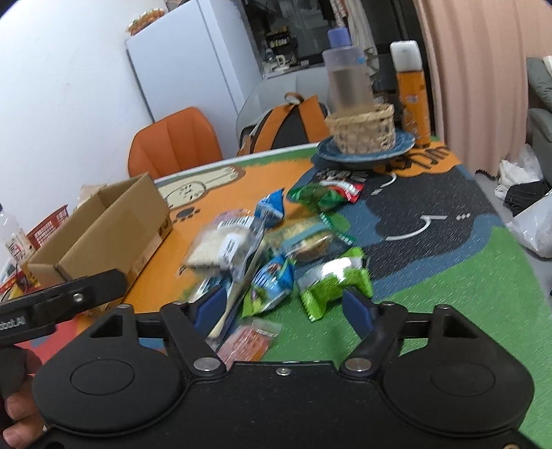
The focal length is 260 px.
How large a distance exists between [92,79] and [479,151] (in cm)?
229.4

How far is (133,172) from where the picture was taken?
3.546 ft

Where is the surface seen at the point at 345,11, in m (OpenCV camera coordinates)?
(0.573, -1.980, 1.693)

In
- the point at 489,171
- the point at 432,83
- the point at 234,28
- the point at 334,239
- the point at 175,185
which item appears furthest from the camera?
the point at 489,171

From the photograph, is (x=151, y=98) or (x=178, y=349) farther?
(x=151, y=98)

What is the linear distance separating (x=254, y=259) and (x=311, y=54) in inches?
130.85

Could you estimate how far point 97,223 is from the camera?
0.250 meters

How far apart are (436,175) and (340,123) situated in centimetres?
15.8

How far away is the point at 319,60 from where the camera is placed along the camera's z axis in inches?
106.80

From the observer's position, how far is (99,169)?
0.923 m

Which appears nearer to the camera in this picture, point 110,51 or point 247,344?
point 247,344

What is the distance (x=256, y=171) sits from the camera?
0.491 m

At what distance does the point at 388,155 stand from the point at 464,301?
23.4cm

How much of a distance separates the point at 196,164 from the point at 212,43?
59.7 cm

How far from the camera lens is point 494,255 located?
17.9 centimetres

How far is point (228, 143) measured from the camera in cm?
121.8

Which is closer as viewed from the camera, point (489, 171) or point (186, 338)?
point (186, 338)

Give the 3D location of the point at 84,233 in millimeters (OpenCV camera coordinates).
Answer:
(-227, 7, 231)

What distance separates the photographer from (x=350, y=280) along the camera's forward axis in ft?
0.625

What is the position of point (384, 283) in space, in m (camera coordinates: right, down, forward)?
(0.087, 0.047, 0.204)

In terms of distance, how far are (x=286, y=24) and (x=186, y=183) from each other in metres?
3.149

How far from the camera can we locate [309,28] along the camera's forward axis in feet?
8.225

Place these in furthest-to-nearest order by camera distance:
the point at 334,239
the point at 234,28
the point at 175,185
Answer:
the point at 234,28 > the point at 175,185 > the point at 334,239
